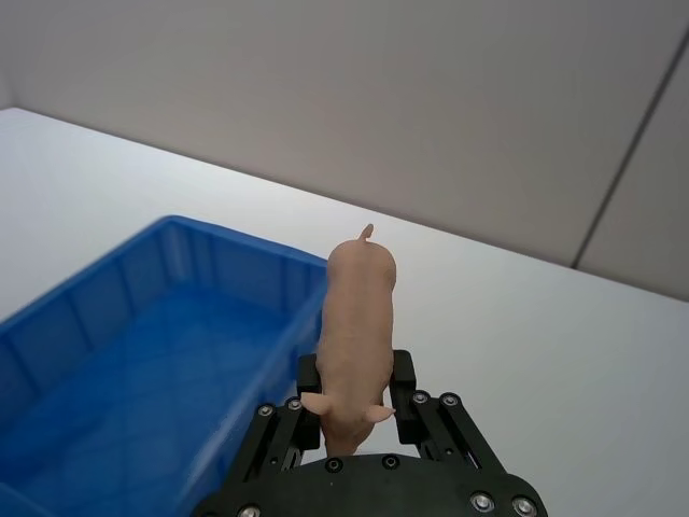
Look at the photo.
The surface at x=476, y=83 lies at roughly 44 cm from the camera.
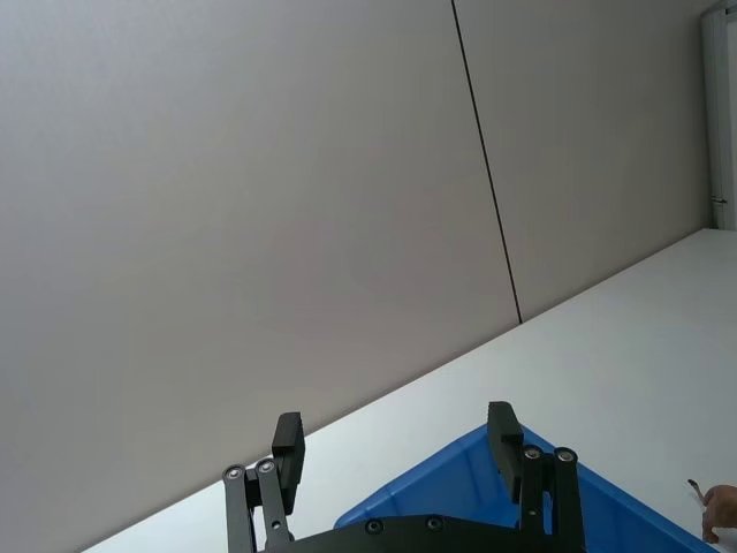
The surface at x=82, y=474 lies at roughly 48 cm from the camera.
